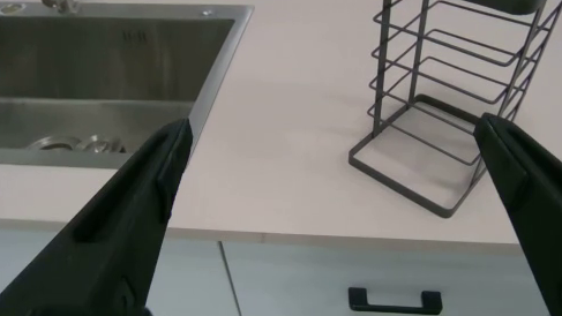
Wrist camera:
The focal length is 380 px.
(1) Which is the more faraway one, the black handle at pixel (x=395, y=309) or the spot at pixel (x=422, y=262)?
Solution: black handle at pixel (x=395, y=309)
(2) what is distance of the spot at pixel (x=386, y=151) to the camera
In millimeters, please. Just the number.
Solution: 347
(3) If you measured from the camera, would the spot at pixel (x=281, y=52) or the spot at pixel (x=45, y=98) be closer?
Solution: spot at pixel (x=281, y=52)
